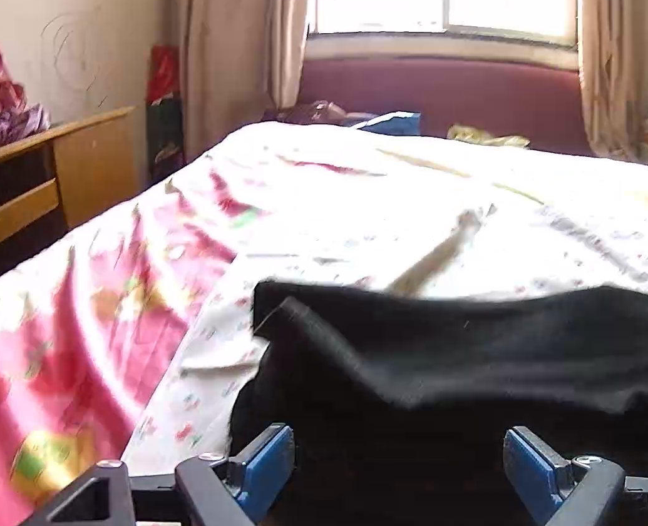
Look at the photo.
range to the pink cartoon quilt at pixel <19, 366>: 0.336 meters
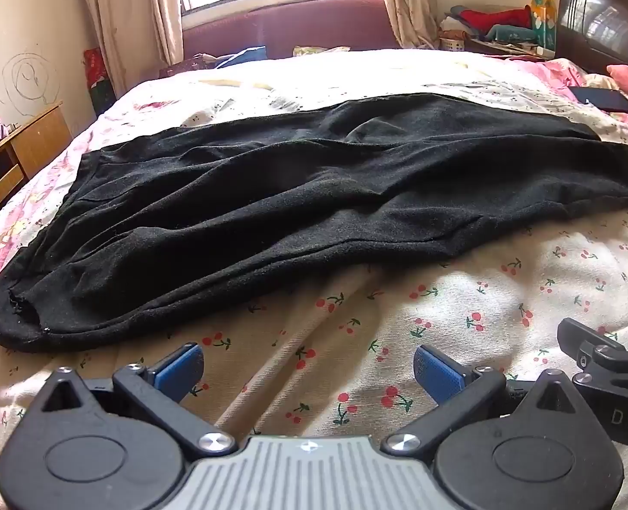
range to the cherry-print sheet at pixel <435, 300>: 0.193 meters
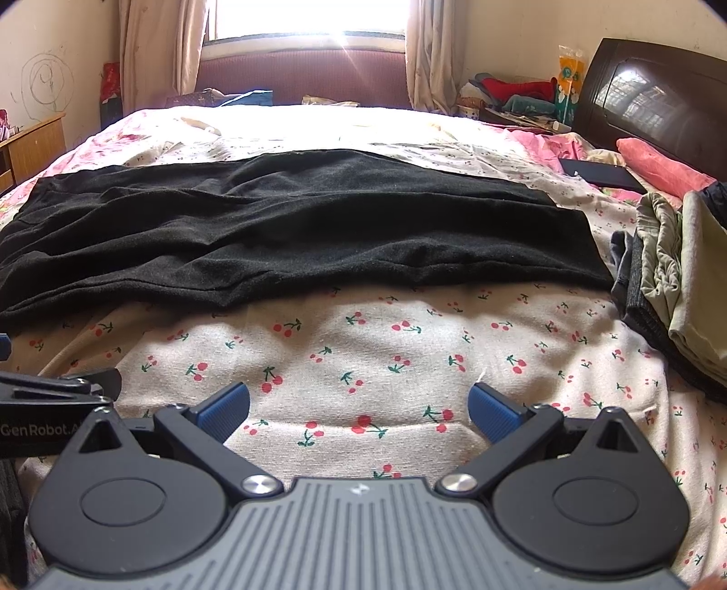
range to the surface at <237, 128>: 0.668 meters
